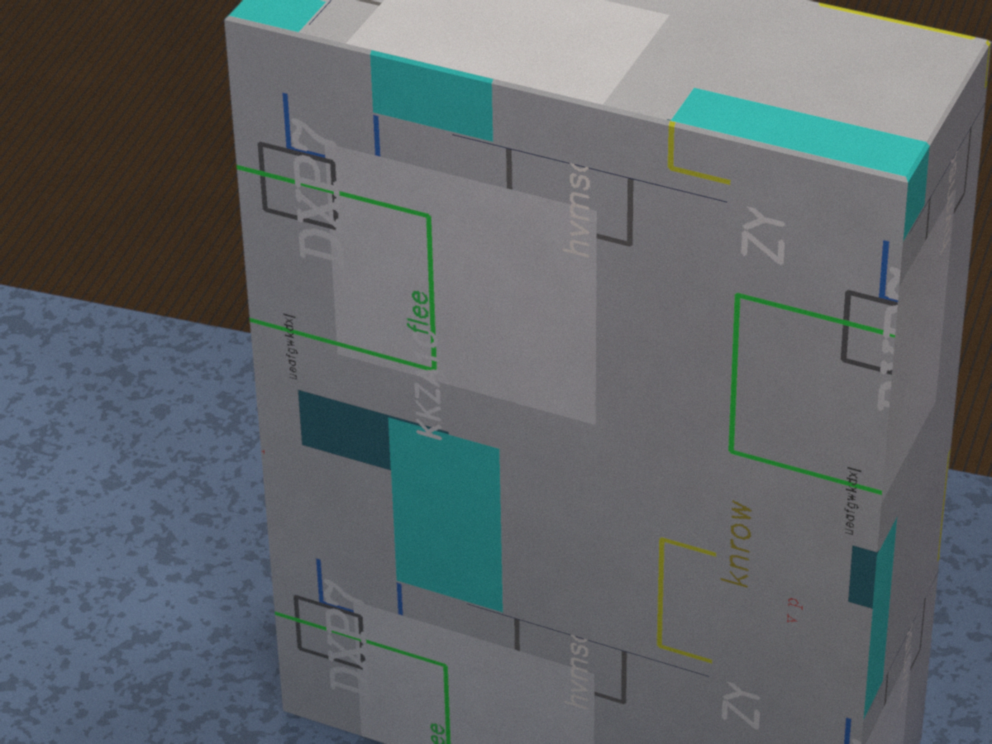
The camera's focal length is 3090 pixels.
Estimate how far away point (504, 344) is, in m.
0.718
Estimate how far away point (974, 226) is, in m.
2.267
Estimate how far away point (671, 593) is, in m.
0.744
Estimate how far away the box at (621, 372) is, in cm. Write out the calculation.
True size: about 17.1 cm
Edge pixels: (255, 372), (957, 372)
Size in the image = 957 - 255 = 702 px
Distance from the camera = focal length * true size / size in the image = 3090 * 17.1 / 702 = 75.3 cm
